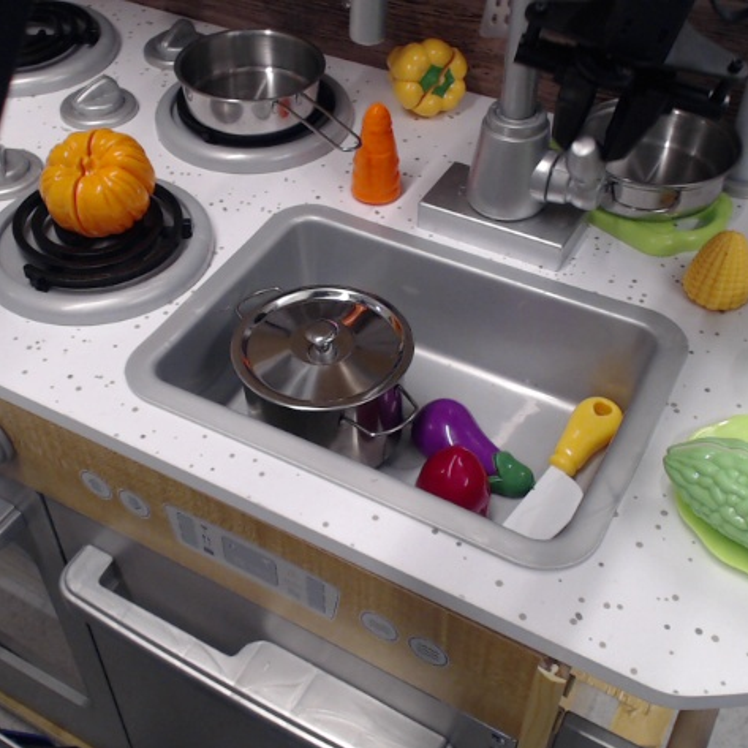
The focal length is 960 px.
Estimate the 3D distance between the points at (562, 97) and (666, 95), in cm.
4.8
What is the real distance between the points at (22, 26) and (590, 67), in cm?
34.9
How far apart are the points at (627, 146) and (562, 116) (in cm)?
3.6
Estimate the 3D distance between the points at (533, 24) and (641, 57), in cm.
5.1
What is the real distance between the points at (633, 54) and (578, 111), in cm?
4.0
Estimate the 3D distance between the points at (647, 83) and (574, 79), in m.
0.035
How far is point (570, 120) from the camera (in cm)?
47.4
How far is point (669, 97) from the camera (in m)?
0.446
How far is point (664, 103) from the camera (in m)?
0.449
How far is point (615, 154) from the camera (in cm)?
48.5
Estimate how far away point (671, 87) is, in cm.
44.7
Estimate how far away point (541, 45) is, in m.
0.459
